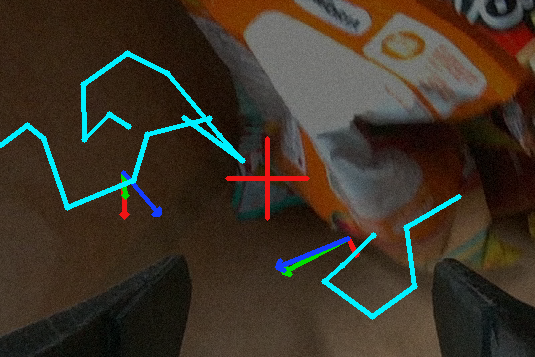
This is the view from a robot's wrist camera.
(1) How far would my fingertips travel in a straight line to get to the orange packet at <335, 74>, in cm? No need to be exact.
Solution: 5
